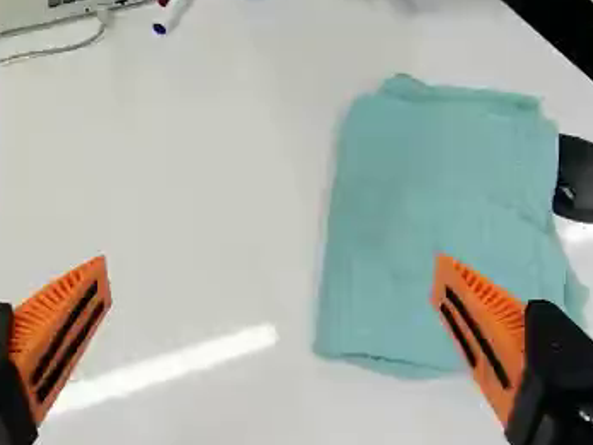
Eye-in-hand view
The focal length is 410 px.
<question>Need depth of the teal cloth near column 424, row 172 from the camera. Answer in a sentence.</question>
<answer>I'd estimate 33.2 centimetres.</answer>
